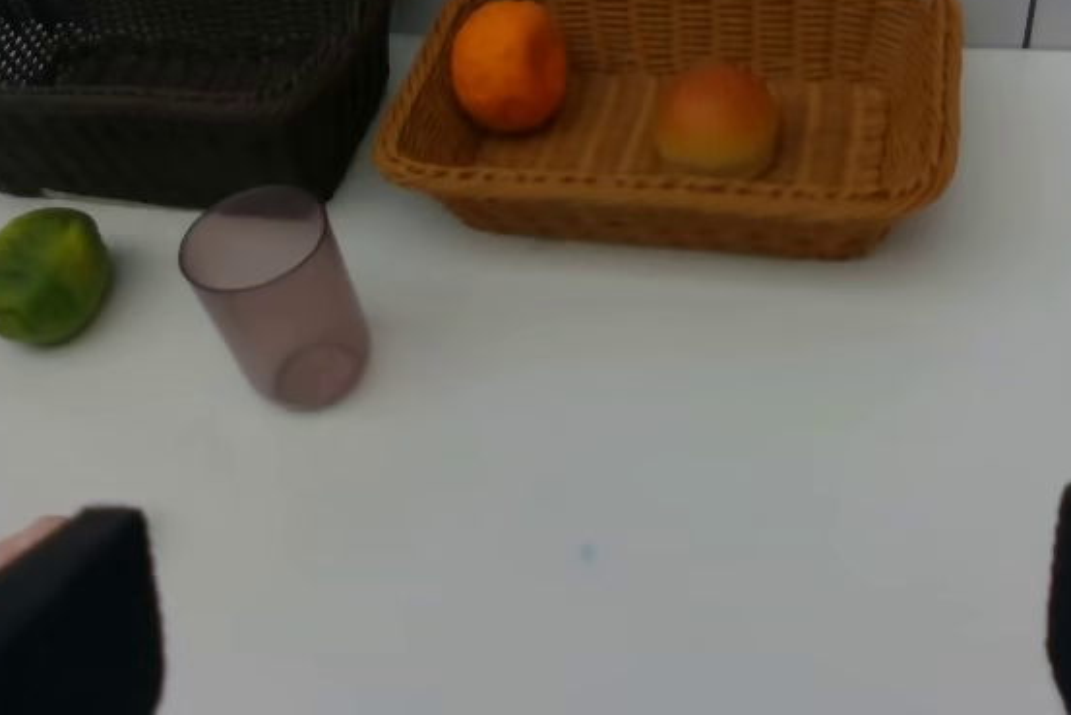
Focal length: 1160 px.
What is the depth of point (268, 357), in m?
0.54
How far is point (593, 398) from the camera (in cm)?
55.9
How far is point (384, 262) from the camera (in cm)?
64.8
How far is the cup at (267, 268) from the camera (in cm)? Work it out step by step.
Real size ≈ 11.3 cm
Endpoints: (231, 195), (334, 403)
Apparent size = √((334 - 231)² + (403 - 195)²) = 232 px
Depth = focal length · real size / apparent size = 1160 · 11.3 / 232 = 56.5 cm
